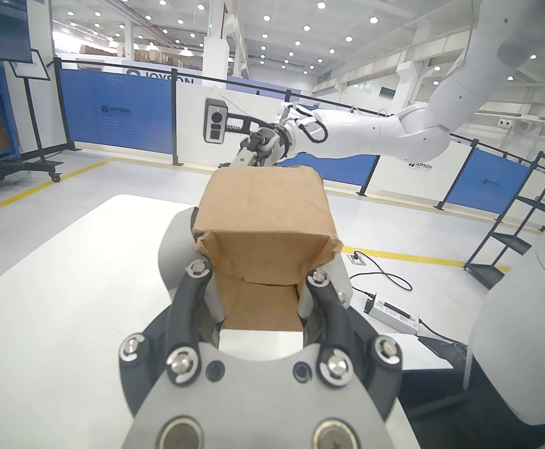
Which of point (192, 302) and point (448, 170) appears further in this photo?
point (448, 170)

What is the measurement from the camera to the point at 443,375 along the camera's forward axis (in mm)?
527

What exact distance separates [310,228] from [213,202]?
0.173 feet

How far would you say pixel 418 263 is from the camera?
1709 millimetres

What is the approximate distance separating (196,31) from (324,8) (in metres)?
2.915

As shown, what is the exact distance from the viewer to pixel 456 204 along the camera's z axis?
3304mm

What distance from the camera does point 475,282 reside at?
1.575m

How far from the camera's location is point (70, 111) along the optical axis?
2503 millimetres

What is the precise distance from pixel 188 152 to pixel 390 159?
2939mm

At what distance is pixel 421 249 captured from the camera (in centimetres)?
193.2

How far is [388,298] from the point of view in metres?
1.305

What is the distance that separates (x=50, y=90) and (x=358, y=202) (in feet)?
13.904

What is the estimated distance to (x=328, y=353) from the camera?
0.063 metres

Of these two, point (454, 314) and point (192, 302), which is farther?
point (454, 314)

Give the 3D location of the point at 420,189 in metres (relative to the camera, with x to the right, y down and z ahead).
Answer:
(2.587, -0.631, 3.189)

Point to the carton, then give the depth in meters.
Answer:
(264, 211), 0.104 meters

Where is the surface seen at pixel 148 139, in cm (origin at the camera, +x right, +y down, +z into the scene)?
(-152.7, -121.2, 272.1)

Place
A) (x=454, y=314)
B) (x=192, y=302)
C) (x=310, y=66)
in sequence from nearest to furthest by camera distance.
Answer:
(x=192, y=302) → (x=454, y=314) → (x=310, y=66)
